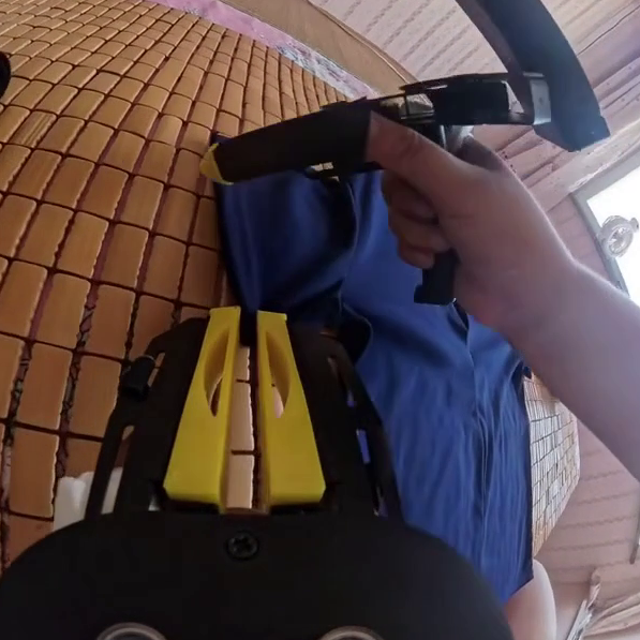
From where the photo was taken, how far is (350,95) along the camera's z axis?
51.9 centimetres

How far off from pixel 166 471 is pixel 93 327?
0.110 meters

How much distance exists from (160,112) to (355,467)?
0.946 ft

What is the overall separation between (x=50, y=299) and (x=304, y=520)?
15.6 cm

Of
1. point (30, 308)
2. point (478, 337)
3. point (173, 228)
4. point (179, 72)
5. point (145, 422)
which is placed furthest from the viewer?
point (478, 337)

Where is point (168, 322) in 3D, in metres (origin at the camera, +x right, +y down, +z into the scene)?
(-0.084, 0.002, 0.155)

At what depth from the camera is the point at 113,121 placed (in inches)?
6.46

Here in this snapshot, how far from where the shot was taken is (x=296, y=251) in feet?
0.670

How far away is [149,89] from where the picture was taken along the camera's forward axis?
19.7 cm

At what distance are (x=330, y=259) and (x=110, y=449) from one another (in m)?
0.182

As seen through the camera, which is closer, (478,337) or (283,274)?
(283,274)

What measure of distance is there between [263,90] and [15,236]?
339 mm

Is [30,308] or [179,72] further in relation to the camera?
[179,72]

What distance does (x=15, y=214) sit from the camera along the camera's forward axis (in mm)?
107

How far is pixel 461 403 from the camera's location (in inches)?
12.86

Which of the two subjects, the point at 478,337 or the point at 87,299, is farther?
the point at 478,337

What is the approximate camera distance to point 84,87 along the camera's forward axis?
0.155 metres

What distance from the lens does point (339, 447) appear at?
0.073 metres

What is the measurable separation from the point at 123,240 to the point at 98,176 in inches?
2.14

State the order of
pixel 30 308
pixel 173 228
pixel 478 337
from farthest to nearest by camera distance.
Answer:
pixel 478 337 > pixel 173 228 > pixel 30 308

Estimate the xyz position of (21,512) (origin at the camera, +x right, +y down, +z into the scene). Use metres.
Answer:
(-0.126, 0.091, 0.074)

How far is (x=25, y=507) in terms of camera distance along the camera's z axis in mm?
76

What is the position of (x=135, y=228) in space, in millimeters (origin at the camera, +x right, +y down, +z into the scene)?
(-111, -56, 156)
